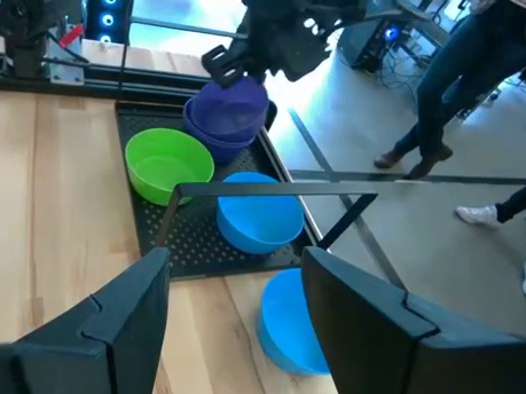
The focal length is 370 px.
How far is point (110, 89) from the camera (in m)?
0.610
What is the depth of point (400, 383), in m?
0.064
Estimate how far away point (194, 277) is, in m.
0.439
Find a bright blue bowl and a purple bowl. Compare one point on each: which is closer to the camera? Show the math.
Bright blue bowl: pixel (293, 321), depth ≈ 44.0 cm
Purple bowl: pixel (229, 109), depth ≈ 59.6 cm
Depths: 44.0 < 59.6
Closer to the camera: bright blue bowl
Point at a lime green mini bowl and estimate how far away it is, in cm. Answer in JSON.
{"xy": [169, 158], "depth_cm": 54.4}
